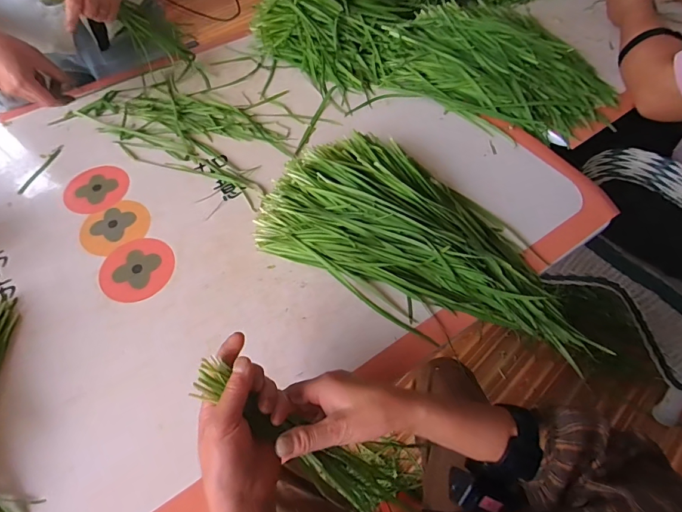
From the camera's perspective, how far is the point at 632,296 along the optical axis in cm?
94.3

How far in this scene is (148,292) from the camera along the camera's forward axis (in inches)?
19.83

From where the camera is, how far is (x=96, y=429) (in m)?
0.414

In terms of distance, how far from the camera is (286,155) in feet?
2.059

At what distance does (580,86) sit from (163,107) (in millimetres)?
726

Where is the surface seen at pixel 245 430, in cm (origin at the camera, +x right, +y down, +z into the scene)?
(-7.7, 14.2, 31.9)

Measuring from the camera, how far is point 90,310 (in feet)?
1.609

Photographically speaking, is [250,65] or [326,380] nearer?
[326,380]

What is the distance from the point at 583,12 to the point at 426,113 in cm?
51.5

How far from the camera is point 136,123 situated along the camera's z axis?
0.685 metres

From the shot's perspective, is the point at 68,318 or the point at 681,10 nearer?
the point at 68,318

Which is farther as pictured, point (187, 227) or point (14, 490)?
point (187, 227)

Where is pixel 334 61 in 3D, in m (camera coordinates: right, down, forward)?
(-0.012, -0.363, 0.739)

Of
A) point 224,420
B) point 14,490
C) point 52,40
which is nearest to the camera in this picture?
point 224,420

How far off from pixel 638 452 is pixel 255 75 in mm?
790

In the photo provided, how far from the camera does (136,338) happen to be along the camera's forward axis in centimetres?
47.1

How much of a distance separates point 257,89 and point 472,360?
929 mm

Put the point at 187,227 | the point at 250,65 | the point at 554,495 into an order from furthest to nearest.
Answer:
the point at 250,65 > the point at 187,227 > the point at 554,495

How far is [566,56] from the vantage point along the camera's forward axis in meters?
0.694

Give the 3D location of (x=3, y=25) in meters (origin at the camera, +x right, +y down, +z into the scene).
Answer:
(-0.517, -0.352, 0.614)

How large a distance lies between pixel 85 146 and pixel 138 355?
0.409m

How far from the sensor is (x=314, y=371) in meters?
0.441

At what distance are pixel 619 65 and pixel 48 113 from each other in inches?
41.07
